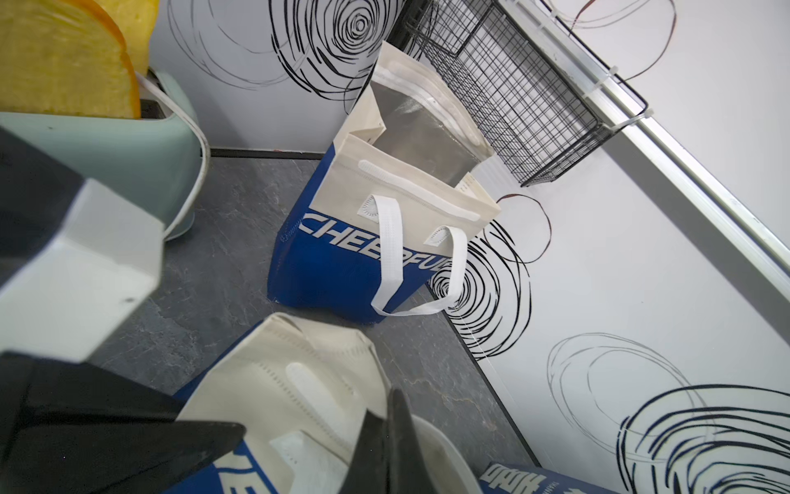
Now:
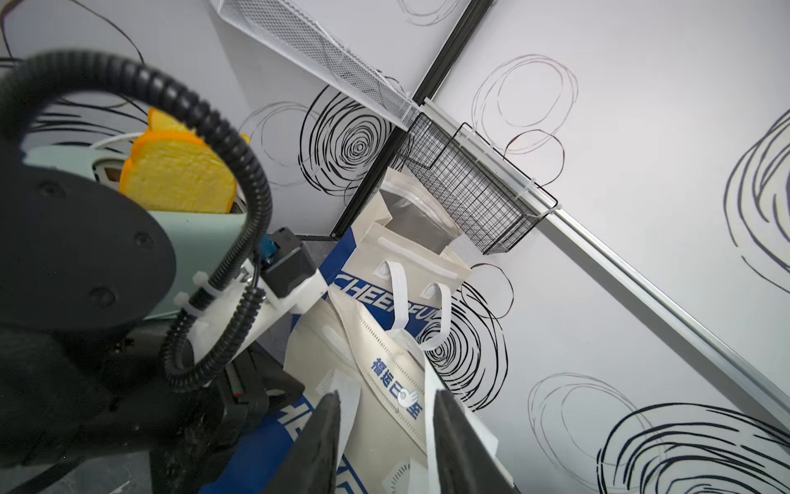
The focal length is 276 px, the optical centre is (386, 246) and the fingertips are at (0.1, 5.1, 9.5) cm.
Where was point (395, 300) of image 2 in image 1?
[384, 251]
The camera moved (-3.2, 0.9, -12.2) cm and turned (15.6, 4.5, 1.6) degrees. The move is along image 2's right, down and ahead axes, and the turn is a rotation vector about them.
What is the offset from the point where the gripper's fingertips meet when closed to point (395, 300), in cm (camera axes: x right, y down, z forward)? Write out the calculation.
In image 1: (384, 251)
Lens distortion: small
Without the rotation = (384, 251) rotated by (-15.6, -4.5, -1.6) degrees = (363, 329)
Parallax in x = 363 − 395 = -32 px
Pixels from centre = 363 − 386 = -23 px
Depth = (focal length × move right − pixels from centre × move ahead) / parallax = (276 × (-3.2) − (-23) × (-12.2)) / (-32) = (-883.2 − 280.6) / (-32) = -1163.8 / (-32) = 36.4 cm
Right of the camera ≈ 1.1 cm
Down from the camera ≈ 6.7 cm
Offset = (right, down, depth) − fingertips = (1.1, 6.7, 36.4) − (0.1, 5.1, 9.5) = (1.0, 1.6, 26.9) cm
Is that point where the fingertips would close? no
